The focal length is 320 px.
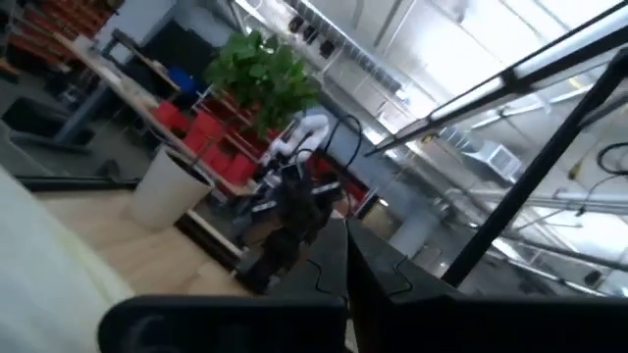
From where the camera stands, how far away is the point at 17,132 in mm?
2490

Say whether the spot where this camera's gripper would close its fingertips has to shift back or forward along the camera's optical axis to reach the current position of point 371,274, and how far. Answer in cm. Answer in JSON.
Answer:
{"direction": "back", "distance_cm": 4.0}

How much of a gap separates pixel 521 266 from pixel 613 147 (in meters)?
2.169

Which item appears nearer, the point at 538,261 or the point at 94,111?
the point at 94,111

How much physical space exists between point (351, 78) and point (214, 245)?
4.284 m

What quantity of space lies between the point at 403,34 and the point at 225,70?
379.0cm

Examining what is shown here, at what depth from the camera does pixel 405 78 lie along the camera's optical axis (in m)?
4.236

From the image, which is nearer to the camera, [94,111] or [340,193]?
[340,193]

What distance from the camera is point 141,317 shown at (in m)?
0.033

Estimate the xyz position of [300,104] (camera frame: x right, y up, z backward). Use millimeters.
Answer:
(-32, 155, -654)

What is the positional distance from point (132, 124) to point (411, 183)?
3.853 metres

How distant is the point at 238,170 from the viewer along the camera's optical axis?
2258 mm

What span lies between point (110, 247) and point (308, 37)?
467.9 cm

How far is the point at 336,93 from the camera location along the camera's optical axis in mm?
4677

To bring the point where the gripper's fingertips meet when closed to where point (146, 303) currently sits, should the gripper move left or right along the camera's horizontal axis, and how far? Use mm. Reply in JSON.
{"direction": "left", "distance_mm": 29}

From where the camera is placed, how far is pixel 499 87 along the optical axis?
2200mm

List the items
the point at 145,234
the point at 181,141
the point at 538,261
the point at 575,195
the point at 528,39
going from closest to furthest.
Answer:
the point at 145,234 → the point at 181,141 → the point at 528,39 → the point at 575,195 → the point at 538,261

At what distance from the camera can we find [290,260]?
2.486ft

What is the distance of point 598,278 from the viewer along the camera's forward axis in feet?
12.110

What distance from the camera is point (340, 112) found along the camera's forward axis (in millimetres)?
4723

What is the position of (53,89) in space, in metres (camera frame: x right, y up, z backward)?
(-3.065, 1.052, -3.665)

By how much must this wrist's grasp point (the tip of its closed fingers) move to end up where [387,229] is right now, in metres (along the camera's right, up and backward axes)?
(1.063, -0.740, -4.699)

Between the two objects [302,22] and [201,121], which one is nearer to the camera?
[201,121]

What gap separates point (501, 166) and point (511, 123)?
1.750ft

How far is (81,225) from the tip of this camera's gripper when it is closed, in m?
0.521

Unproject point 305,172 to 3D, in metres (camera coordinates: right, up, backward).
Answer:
(-0.022, 0.016, -0.657)

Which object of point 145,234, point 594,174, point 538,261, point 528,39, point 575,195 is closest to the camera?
point 145,234
